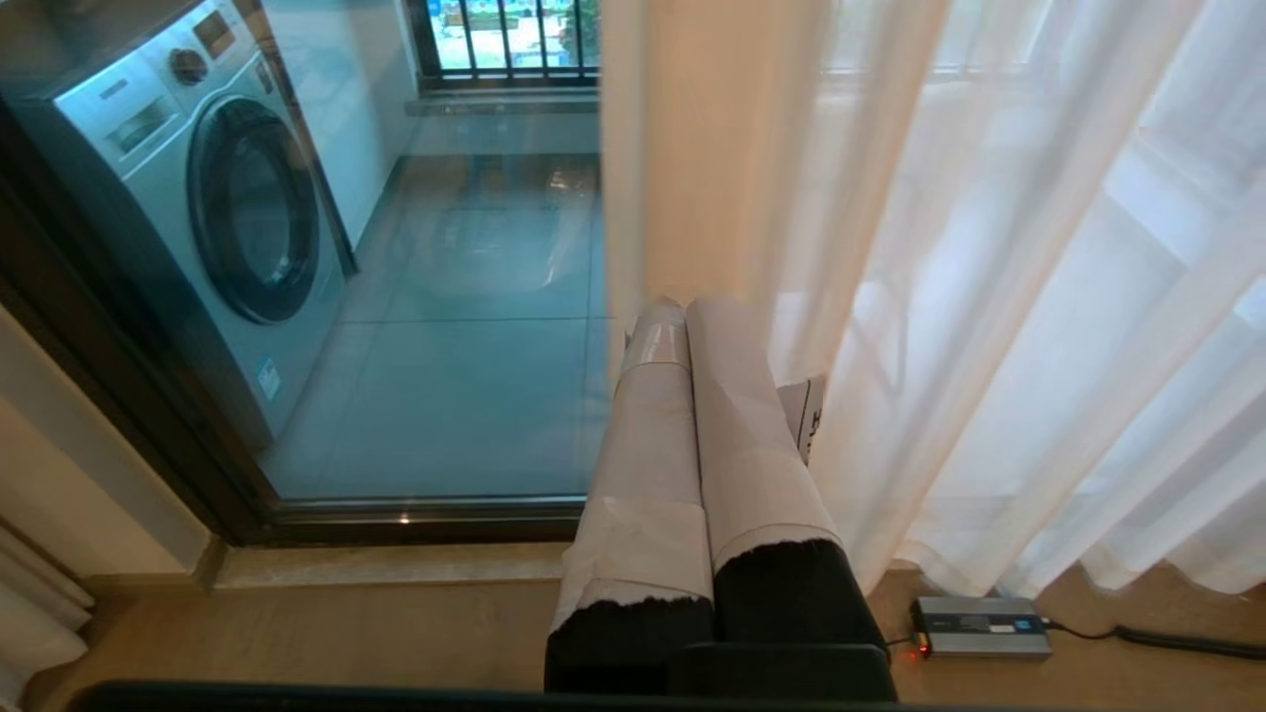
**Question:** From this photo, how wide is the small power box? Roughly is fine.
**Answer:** 11 centimetres.

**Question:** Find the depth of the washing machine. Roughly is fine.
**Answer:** 74 centimetres.

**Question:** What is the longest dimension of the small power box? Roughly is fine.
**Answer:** 25 centimetres.

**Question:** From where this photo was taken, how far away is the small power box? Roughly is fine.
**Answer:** 123 centimetres.

